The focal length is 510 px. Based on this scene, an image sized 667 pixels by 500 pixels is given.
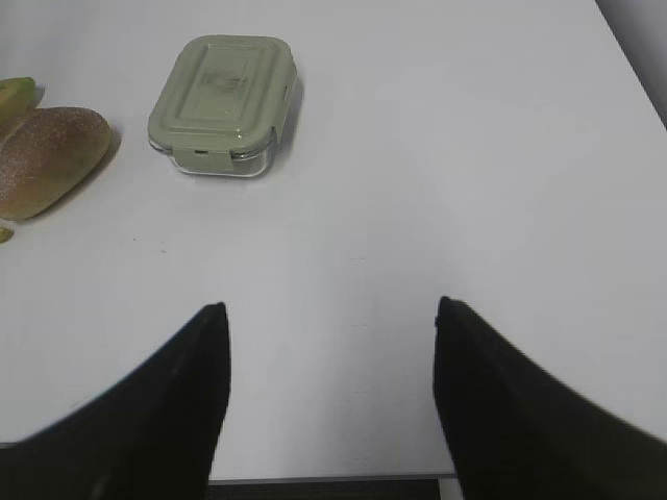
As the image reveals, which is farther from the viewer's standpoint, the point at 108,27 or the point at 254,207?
the point at 108,27

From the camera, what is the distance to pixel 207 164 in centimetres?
40.9

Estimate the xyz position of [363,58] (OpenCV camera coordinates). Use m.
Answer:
(0.028, -0.178, 0.531)

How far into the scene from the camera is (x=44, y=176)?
1.320 feet

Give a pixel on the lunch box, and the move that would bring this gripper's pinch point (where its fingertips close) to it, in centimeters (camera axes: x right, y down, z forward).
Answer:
(221, 102), offset (-9.2, -13.0, 29.6)

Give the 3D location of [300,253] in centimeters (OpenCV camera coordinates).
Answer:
(-2.8, 1.8, 40.2)

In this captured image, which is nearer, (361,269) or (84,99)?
(361,269)

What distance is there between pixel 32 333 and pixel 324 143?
27.6 cm

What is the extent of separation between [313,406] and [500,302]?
6.01 inches

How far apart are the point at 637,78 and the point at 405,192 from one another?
0.879ft

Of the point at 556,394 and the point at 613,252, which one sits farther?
the point at 613,252

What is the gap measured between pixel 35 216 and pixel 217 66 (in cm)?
19.8

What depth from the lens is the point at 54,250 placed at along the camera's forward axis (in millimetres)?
412

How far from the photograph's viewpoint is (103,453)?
2.55 inches

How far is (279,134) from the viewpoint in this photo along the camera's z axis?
0.422 meters

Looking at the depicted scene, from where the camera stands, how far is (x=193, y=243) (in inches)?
16.19

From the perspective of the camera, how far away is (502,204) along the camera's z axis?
0.420 m

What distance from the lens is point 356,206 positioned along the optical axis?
1.395 feet
